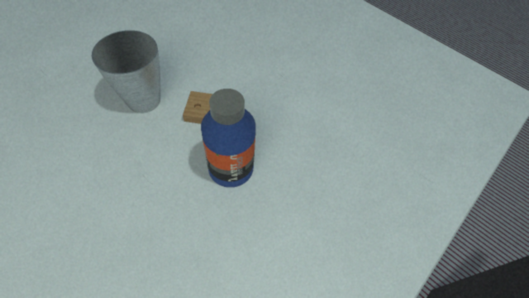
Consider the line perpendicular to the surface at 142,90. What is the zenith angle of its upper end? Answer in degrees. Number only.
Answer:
80
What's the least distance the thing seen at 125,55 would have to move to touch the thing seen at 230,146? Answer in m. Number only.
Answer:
0.089
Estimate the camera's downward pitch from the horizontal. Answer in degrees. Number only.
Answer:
58
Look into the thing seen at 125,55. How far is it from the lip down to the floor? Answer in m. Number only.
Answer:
0.073
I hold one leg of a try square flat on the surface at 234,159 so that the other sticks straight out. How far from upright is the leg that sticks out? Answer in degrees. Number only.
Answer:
90
